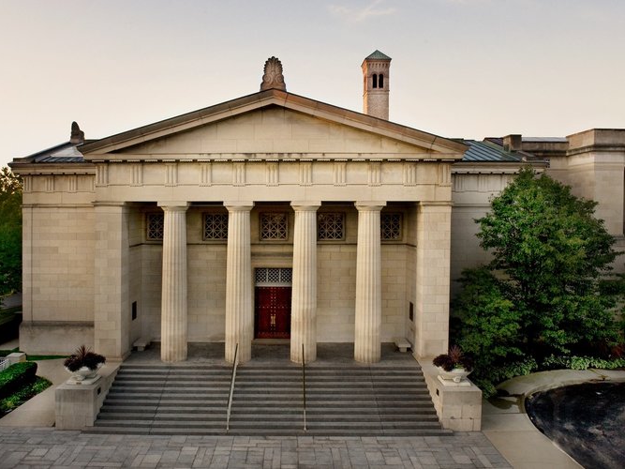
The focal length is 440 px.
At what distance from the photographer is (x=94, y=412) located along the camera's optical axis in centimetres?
1589

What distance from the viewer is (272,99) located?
60.1 ft

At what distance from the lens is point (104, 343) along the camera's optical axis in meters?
18.8

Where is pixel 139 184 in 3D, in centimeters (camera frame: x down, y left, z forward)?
(-215, 745, 1890)

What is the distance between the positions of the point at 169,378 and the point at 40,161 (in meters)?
13.5

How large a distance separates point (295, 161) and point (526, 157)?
1470cm

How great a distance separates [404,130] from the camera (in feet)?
60.1

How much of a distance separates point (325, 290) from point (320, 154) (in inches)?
280

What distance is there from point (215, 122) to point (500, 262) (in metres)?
14.4

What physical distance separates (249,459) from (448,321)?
9.97 metres

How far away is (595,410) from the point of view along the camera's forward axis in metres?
17.5

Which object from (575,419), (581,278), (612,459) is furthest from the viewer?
(581,278)

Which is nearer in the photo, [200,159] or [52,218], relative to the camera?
[200,159]

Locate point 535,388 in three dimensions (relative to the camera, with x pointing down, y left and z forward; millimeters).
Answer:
(6770, -9793, 19466)

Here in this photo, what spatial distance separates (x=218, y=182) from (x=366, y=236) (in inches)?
267

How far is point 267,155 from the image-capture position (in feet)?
60.6

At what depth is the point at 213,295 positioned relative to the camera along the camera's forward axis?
72.6 feet

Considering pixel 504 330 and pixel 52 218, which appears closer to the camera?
pixel 504 330

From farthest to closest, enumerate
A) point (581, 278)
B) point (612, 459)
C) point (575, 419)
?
point (581, 278)
point (575, 419)
point (612, 459)

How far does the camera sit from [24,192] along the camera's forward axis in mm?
22731

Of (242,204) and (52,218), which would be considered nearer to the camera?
(242,204)

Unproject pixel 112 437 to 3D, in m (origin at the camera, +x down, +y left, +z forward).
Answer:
(7.04, 6.93, 15.27)

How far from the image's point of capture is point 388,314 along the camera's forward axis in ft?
72.3
